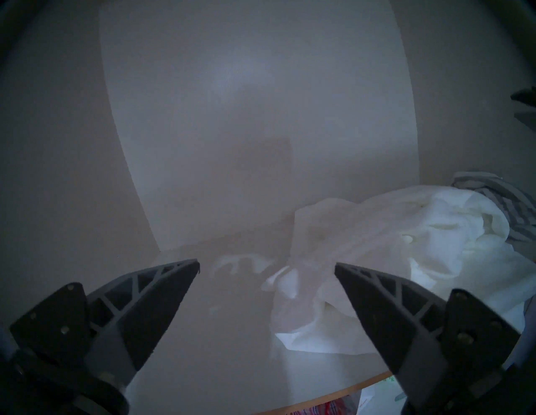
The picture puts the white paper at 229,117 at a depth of 553 mm.
